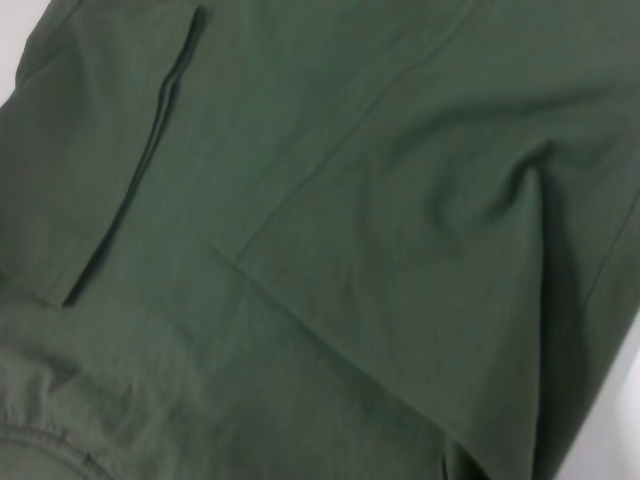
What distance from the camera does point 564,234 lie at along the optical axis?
21.2 centimetres

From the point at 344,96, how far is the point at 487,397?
151 millimetres

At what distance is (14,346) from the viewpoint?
320 mm

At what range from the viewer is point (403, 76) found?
27.1 centimetres

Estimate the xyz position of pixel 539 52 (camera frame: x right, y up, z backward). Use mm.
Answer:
(85, 76, -244)

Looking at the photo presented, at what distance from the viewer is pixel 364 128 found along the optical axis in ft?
0.888

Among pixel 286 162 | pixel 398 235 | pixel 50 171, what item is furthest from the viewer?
pixel 50 171

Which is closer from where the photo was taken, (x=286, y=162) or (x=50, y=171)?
(x=286, y=162)

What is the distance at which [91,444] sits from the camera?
0.273 metres

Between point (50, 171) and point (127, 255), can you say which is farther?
point (50, 171)

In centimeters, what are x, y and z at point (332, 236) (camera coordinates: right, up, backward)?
(0.3, 0.2, -25.7)

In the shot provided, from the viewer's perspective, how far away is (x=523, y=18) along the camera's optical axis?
25.4cm

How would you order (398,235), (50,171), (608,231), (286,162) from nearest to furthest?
(608,231), (398,235), (286,162), (50,171)

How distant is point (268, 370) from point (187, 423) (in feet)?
0.138

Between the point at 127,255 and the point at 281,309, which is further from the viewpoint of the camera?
the point at 127,255

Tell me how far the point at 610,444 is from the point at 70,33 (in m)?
0.379

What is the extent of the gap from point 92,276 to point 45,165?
0.300ft

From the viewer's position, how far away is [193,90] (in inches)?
13.07

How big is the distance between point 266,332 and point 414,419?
73 mm

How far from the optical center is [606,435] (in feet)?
0.629

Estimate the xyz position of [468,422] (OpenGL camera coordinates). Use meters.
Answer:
(0.047, -0.059, -0.199)

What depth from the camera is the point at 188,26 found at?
0.351 meters

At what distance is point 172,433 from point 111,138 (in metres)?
0.175
